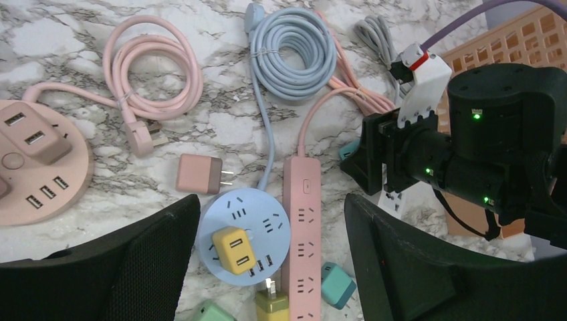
How far into the scene is the spot at pixel [158, 96], counting from the camera?
Roughly 33 centimetres
What's the depth to the spot at pixel [412, 82]?
Roughly 29 centimetres
What's the z-distance of the spot at pixel [141, 232] from the camera?
Roughly 9 centimetres
What distance is the spot at pixel [541, 98] from the camera at?
Roughly 19 centimetres
Looking at this photo, what's the depth of the spot at pixel [153, 17]?
Roughly 30 centimetres
Please identify which of the spot at pixel [15, 62] and the spot at pixel [505, 51] is nearest the camera.
The spot at pixel [15, 62]
